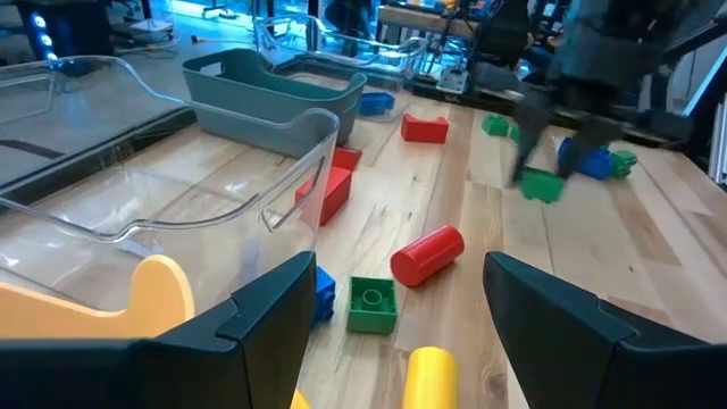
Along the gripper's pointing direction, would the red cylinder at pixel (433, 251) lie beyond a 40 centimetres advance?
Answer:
no
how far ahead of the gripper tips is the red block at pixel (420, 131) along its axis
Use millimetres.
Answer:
428 millimetres
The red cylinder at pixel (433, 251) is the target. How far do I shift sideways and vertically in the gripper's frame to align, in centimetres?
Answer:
4 centimetres to the right / 7 centimetres down
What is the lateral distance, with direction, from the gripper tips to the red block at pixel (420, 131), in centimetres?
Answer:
6 centimetres to the right
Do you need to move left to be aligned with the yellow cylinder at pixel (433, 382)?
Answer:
no
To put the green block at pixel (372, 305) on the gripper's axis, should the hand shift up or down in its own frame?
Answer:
down
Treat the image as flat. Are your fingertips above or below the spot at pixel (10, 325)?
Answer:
above
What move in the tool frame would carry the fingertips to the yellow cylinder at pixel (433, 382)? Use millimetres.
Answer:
24 millimetres to the right / 93 millimetres down / 51 millimetres forward
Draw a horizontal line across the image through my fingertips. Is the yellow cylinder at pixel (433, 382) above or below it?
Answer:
below
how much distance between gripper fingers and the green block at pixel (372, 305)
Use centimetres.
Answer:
14 centimetres
